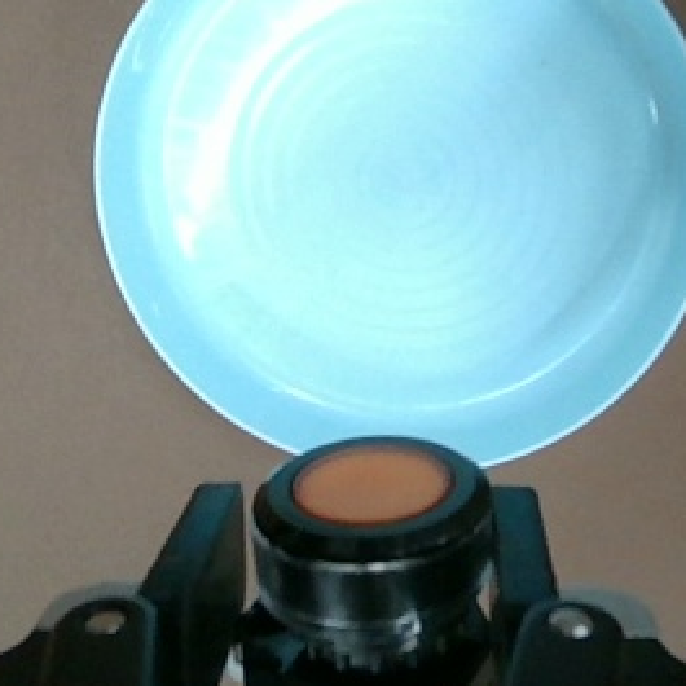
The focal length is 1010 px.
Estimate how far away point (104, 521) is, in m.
0.353
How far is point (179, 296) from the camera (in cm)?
31.9
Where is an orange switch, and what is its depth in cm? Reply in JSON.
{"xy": [374, 493], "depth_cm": 14.3}
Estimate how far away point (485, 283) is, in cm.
31.7
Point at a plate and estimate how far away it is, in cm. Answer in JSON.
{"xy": [405, 161], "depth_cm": 30.9}
